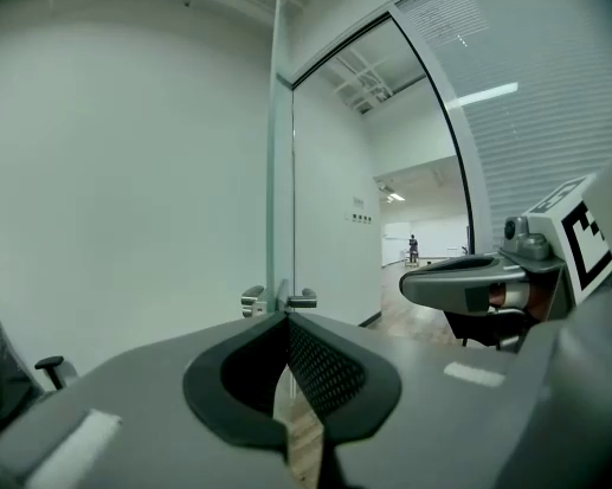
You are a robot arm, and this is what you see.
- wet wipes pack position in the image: no wet wipes pack visible
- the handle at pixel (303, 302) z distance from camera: 29 cm
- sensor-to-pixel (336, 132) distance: 189 cm
